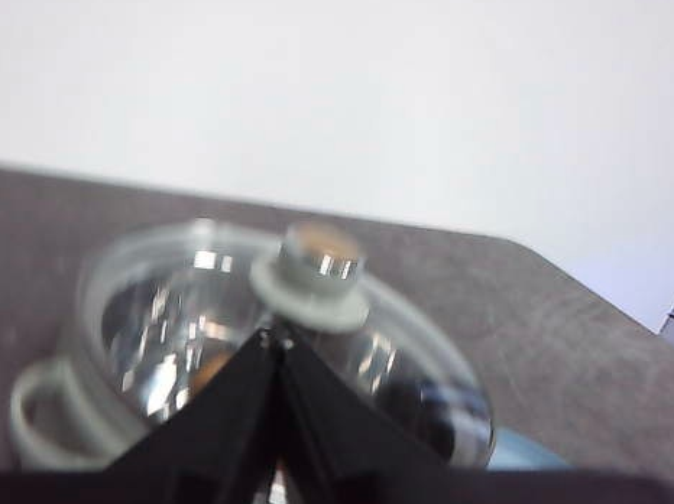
1. Along the tool's pointing axis, how far past the tip is the lid, in millimeters? Reply in plain English.
Around 245 mm forward.
2. How far do I need to slide sideways to line up with the lid, in millimeters? Reply in plain English.
Should be 63 mm left.
